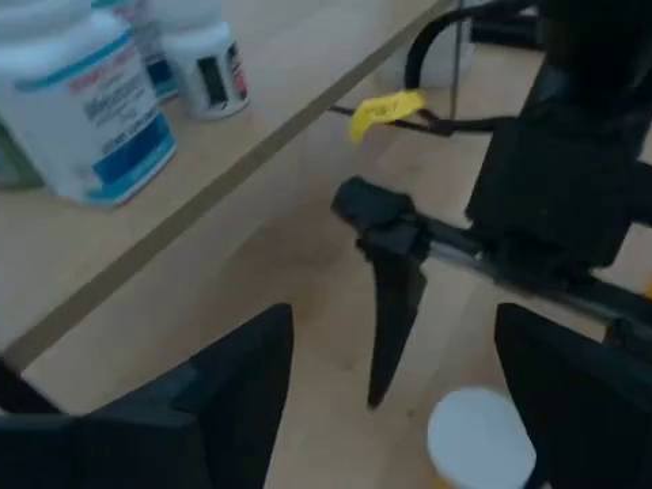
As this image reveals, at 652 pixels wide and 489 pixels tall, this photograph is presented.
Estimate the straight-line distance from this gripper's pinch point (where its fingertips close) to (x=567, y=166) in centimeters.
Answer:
8.2

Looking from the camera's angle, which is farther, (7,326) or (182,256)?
(182,256)

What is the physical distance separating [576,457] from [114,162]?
0.578 feet

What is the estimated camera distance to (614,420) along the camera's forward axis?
0.062 m

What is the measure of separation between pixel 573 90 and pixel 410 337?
0.180 m

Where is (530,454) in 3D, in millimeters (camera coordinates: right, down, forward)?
(82, 84, 170)

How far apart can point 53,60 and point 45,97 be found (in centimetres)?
1.2

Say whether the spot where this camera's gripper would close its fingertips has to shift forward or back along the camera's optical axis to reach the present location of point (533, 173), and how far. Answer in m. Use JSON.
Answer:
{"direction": "forward", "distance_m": 0.039}

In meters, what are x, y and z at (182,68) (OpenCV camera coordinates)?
(-0.066, -0.081, 0.208)

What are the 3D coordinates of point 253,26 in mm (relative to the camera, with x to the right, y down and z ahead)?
(-53, -160, 327)

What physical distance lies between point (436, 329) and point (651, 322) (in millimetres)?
143

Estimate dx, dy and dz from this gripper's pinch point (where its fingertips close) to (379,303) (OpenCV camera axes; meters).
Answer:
(0.008, 0.007, 0.095)

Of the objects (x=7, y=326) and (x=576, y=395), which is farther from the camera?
(x=7, y=326)

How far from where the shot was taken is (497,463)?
16.9cm

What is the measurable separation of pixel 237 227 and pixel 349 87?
0.177 metres

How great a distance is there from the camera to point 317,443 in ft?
0.820

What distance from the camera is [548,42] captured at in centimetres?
16.3

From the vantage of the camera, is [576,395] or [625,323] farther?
[625,323]

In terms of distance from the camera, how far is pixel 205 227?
397 millimetres

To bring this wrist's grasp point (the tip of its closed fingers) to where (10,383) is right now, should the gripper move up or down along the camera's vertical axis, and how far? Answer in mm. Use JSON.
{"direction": "down", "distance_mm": 25}

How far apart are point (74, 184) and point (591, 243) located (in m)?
0.190

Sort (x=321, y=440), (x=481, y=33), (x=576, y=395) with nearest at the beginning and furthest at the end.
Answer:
(x=576, y=395), (x=321, y=440), (x=481, y=33)

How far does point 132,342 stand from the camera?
31.7cm

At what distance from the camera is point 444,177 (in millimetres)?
408

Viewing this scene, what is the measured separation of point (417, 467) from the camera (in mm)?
233

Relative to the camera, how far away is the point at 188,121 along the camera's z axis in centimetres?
23.2

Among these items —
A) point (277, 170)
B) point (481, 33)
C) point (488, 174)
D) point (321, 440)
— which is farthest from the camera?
point (481, 33)
